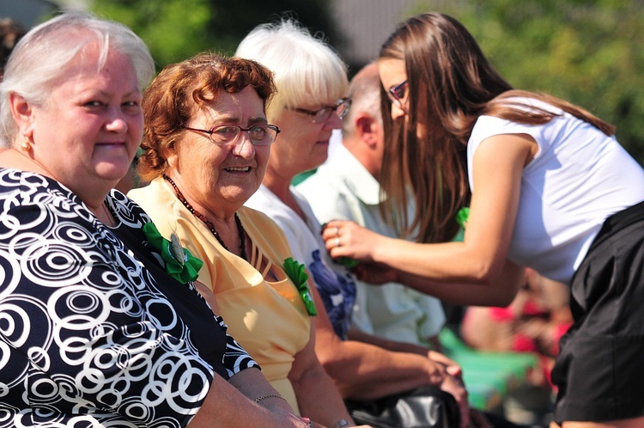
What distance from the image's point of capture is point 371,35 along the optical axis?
5697cm

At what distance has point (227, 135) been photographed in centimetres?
492

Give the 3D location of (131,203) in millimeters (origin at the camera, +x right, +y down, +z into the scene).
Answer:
(-500, -28, 4336)

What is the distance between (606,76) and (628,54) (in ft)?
6.31

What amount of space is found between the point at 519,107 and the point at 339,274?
1.19 metres

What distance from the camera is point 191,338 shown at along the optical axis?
3.82 metres

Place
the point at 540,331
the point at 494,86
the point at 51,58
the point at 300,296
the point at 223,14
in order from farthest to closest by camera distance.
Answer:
the point at 223,14 → the point at 540,331 → the point at 494,86 → the point at 300,296 → the point at 51,58

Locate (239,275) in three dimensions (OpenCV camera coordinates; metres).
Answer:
(-0.24, 0.18, 4.81)

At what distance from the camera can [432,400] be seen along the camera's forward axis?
5.96m

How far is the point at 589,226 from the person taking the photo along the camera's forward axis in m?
5.75

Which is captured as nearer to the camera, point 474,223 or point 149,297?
point 149,297

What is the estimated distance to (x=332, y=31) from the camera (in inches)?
1714

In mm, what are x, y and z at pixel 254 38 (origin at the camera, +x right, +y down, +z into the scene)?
(-258, -672, 6309)

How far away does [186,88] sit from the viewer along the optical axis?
4.82 meters

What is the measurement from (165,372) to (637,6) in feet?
101

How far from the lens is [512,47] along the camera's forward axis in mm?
31234

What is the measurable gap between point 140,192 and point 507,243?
4.81 ft

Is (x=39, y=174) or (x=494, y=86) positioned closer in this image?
(x=39, y=174)

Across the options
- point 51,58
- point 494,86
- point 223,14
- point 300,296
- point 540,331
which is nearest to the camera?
point 51,58

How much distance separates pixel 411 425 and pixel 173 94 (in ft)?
5.59

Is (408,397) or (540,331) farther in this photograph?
(540,331)

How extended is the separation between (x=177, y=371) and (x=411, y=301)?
15.0ft

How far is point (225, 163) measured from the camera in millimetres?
5004
